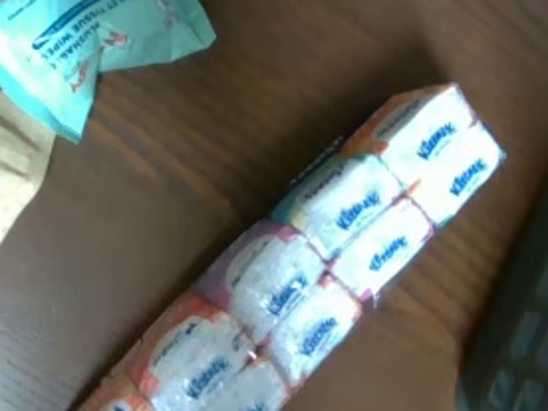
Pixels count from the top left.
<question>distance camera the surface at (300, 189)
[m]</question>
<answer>Roughly 0.345 metres</answer>
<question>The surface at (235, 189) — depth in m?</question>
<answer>Roughly 0.381 metres</answer>
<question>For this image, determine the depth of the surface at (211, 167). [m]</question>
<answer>Roughly 0.375 metres</answer>
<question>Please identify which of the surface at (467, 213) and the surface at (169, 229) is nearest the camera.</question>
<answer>The surface at (169, 229)</answer>
